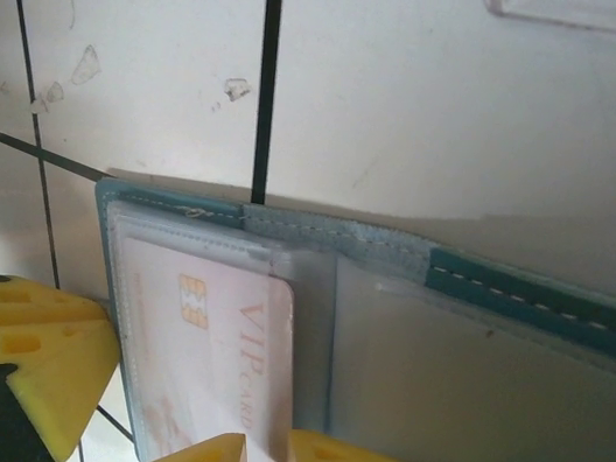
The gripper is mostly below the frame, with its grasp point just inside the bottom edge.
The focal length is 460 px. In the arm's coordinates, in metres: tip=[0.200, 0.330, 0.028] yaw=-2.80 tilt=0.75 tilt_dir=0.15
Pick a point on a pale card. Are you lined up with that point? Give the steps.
Pale card: at (223, 351)
Spot straight below the gripper: (286, 440)
Error right in the picture ≈ -0.018 m
Error up in the picture ≈ 0.015 m
Picture right, in the arm's axes = (cos(yaw), sin(yaw)) = (cos(-2.80), sin(-2.80)) = (-0.942, -0.335)
Picture up, in the arm's axes = (-sin(yaw), cos(yaw)) = (0.335, -0.942)
Move = error right × picture right + error up × picture up = -0.018 × (-0.942, -0.335) + 0.015 × (0.335, -0.942) = (0.022, -0.008) m
Goal = tip + move = (0.200, 0.330) + (0.022, -0.008) = (0.222, 0.322) m
Distance to move = √(0.022² + (-0.008)²) = 0.023 m
Lined up (within 0.02 m)? 0.023 ≥ 0.02, so no
